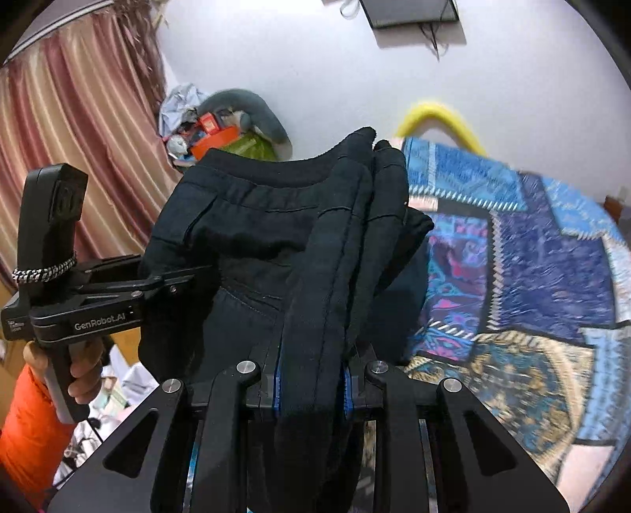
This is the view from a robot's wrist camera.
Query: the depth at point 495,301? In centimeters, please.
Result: approximately 23.0 centimeters
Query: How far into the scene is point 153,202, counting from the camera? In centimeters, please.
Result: approximately 131.3 centimeters
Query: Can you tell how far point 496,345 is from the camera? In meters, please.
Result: approximately 0.166 meters
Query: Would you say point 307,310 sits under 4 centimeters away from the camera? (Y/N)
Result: N
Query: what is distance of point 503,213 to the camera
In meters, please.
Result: approximately 0.300 meters
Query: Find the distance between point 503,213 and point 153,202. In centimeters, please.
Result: approximately 169.2 centimeters
